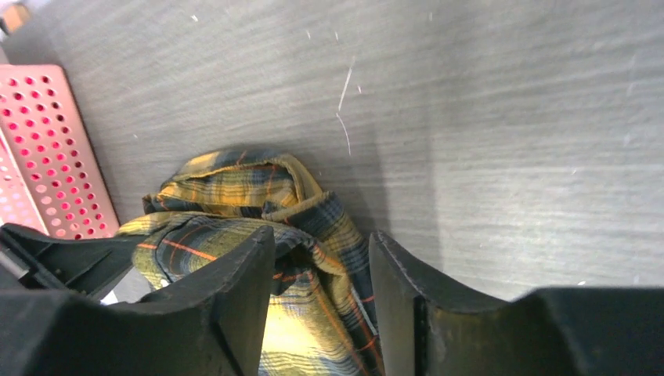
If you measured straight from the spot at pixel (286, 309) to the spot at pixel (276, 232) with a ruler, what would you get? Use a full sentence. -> The spot at pixel (276, 232) lies at a distance from the spot at pixel (286, 309) of about 4.7 centimeters.
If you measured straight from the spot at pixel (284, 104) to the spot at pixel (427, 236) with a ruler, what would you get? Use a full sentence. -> The spot at pixel (427, 236) lies at a distance from the spot at pixel (284, 104) of about 13.7 centimeters.
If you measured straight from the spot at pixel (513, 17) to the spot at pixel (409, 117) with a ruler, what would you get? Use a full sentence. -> The spot at pixel (409, 117) lies at a distance from the spot at pixel (513, 17) of about 7.0 centimeters.
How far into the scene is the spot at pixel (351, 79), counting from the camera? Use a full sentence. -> The range from the camera to the spot at pixel (351, 79) is 21.3 centimeters.
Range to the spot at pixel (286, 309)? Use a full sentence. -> The spot at pixel (286, 309) has a depth from the camera of 20.7 centimeters.
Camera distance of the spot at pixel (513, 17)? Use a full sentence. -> Seen from the camera, the spot at pixel (513, 17) lies at a depth of 15.8 centimeters.
